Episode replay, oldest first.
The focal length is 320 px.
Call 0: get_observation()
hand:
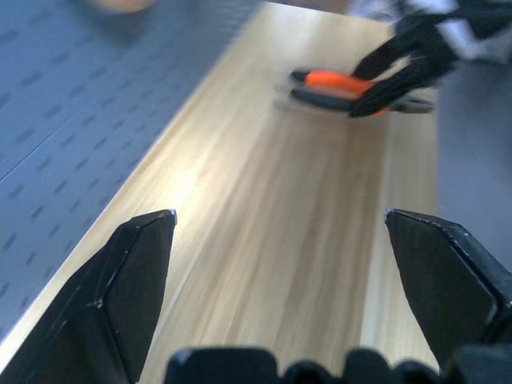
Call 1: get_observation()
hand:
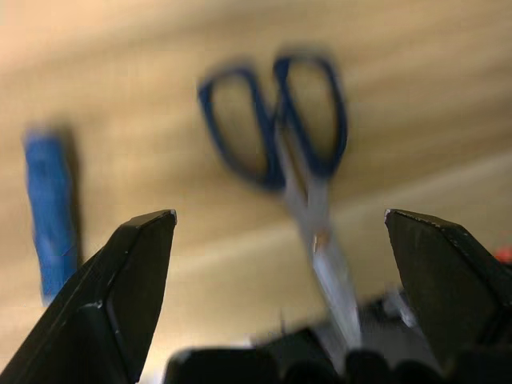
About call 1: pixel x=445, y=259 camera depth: 2.9 inches
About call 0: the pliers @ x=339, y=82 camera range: 13.1 inches
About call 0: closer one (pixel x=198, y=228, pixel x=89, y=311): Pixel x=89, y=311
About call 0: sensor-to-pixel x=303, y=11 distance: 19.8 inches
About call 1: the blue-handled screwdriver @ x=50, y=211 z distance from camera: 7.0 inches
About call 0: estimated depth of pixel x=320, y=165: 12.7 inches
